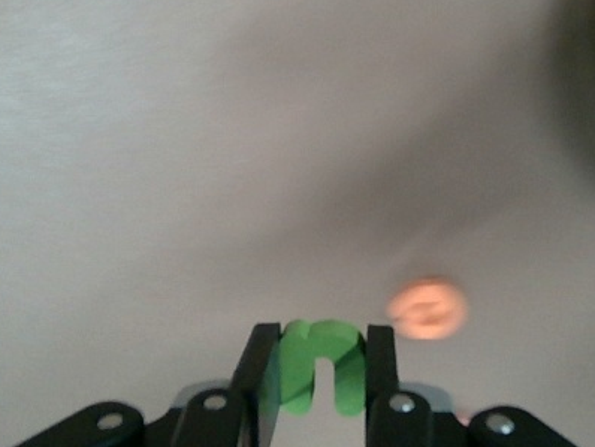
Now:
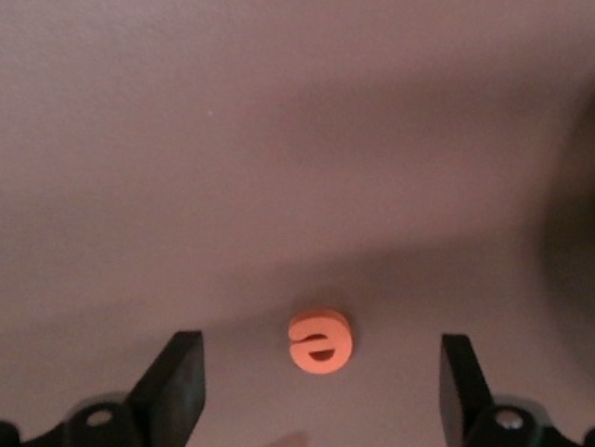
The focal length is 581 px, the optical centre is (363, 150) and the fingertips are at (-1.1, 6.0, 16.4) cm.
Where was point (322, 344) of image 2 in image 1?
[424, 310]
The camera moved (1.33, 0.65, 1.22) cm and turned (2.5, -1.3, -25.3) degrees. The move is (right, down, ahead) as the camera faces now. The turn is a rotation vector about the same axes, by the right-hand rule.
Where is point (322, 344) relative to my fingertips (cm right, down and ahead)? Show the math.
Same point in image 1: (424, 310)
Lens distortion: small
Without the rotation = (424, 310) rotated by (-2.5, 1.3, 25.3) degrees = (357, 351)
Parallax in x = 357 - 322 = 35 px
Pixels from centre = 357 - 363 = -6 px
Depth = (focal length * move right - pixels from centre * move ahead) / parallax = (581 * 1.33 - (-6) * 1.22) / 35 = (772.73 - (-7.32)) / 35 = 780.05 / 35 = 22.3 cm
Right of the camera = (x - centre x) * depth / focal length = (322 - 363) * 22.3 / 581 = -1.6 cm
Down from the camera = (y - centre y) * depth / focal length = (344 - 150) * 22.3 / 581 = 7.4 cm
From the fingertips = (right, down, depth) - fingertips = (-1.6, 7.4, 22.3) - (-1.1, 6.0, 16.4) = (-0.5, 1.4, 5.9) cm
Between the fingers? no
